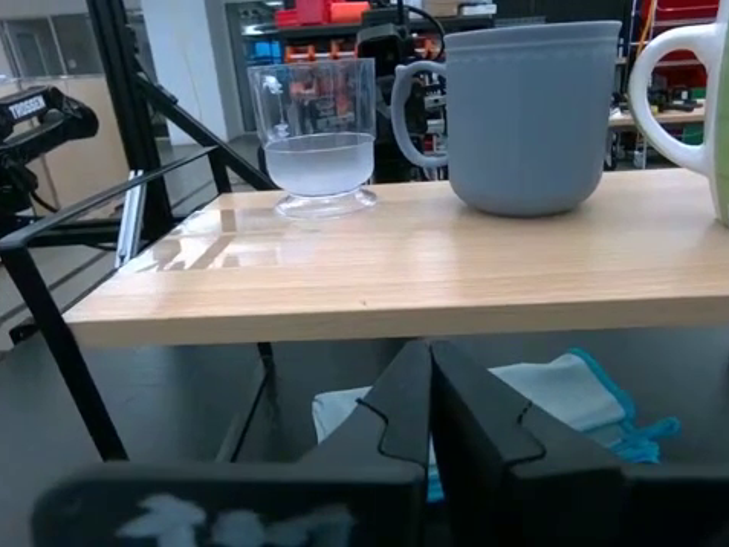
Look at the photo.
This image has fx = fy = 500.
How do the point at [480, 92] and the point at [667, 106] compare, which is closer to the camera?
The point at [480, 92]

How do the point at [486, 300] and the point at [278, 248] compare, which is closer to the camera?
The point at [486, 300]

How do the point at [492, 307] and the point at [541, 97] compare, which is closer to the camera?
The point at [492, 307]

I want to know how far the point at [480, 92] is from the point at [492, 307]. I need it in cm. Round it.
12 cm

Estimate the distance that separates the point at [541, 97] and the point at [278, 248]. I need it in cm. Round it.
15 cm

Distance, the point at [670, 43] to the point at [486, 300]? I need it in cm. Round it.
16 cm

